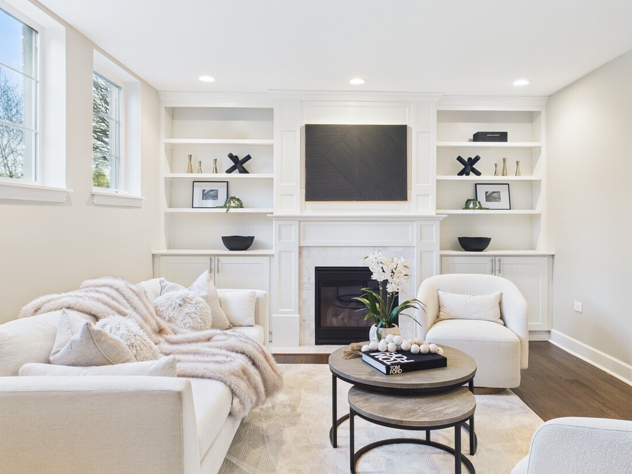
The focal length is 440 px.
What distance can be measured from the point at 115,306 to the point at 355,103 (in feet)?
10.00

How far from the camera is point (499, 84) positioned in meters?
4.11

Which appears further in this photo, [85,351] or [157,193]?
[157,193]

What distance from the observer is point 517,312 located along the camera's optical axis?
3191mm

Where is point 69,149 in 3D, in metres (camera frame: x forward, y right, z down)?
(2.94, -1.58, -0.57)

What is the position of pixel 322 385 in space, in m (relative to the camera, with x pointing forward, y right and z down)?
(3.40, 0.06, 1.12)

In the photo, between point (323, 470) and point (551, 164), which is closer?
point (323, 470)

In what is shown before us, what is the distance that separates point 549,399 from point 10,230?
3.45m

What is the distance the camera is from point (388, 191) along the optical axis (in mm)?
4516

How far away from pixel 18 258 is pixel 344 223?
2.73 meters

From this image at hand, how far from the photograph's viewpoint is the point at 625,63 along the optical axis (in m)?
3.23

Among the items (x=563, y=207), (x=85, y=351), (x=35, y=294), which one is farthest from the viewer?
(x=563, y=207)

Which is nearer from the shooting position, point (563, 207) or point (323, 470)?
point (323, 470)

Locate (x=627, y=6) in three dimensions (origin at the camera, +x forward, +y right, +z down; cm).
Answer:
(249, 184, -136)

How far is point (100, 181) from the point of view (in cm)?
369

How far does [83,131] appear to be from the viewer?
3.13m

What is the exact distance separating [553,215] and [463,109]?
1.44 meters

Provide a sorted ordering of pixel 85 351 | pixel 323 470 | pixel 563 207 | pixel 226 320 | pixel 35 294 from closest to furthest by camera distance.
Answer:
pixel 85 351 → pixel 323 470 → pixel 35 294 → pixel 226 320 → pixel 563 207

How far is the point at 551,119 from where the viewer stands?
4.43 metres

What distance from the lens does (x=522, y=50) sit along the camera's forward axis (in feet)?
10.5

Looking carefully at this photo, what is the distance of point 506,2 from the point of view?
2.47 metres

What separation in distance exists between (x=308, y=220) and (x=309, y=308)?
2.89ft

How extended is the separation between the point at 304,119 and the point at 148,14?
1.97 m
